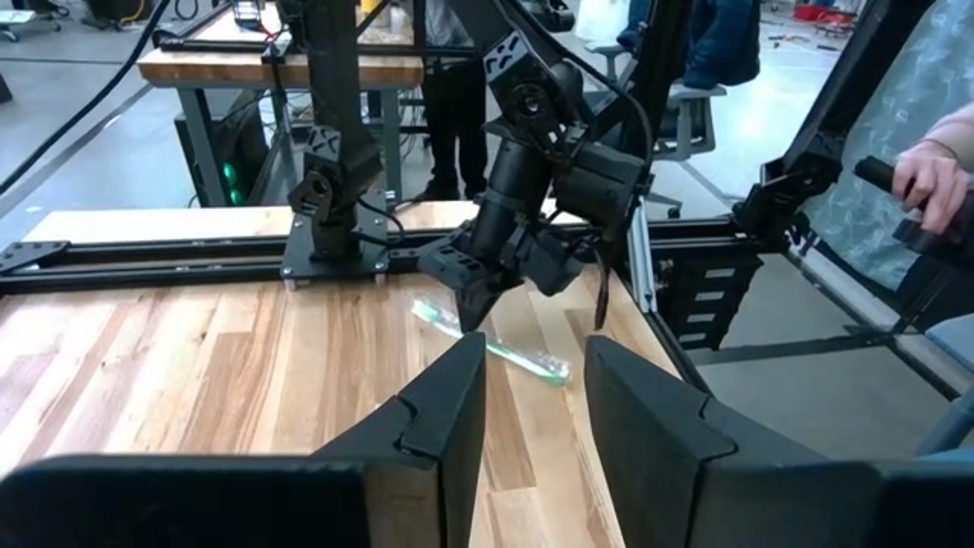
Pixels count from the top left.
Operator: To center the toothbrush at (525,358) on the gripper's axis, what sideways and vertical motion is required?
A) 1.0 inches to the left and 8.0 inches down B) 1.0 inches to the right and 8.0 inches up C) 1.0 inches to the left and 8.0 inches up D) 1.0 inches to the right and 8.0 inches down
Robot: D
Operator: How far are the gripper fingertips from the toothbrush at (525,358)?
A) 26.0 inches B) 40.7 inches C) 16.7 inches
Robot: C
